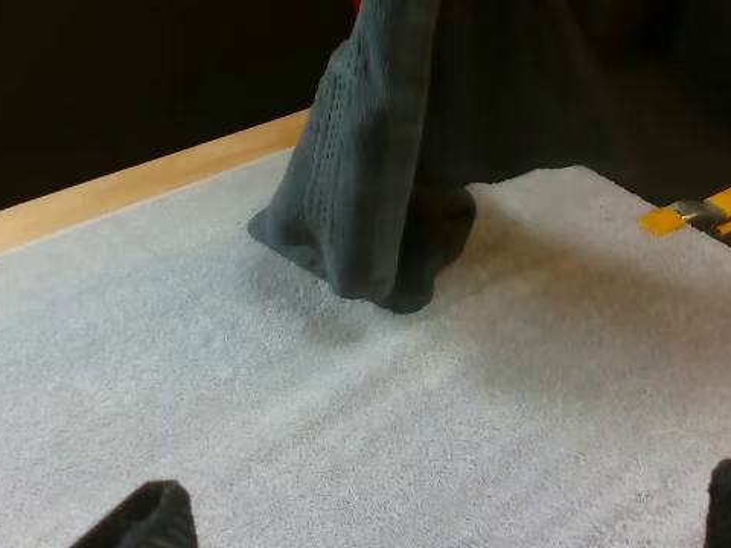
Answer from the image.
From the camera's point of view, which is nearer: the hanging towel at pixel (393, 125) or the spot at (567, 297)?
That would be the hanging towel at pixel (393, 125).

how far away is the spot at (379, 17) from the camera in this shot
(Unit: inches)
About 18.2 in.

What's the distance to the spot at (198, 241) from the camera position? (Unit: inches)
Somewhere near 28.1 in.

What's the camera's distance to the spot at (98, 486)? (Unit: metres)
The camera is 0.533 m from the spot at (98, 486).

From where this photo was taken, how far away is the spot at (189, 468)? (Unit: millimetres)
The spot at (189, 468) sits about 545 mm away.

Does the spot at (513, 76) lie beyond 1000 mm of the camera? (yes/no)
no

